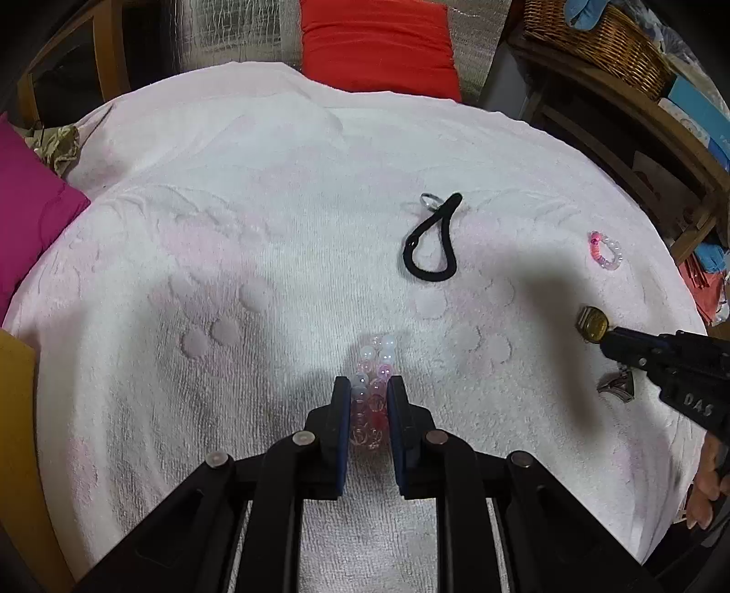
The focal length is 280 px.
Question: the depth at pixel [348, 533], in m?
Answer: 0.092 m

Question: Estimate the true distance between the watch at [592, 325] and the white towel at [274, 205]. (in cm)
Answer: 24.3 cm

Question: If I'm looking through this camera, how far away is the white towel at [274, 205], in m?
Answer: 0.186 m

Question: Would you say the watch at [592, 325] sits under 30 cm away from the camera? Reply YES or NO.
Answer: YES

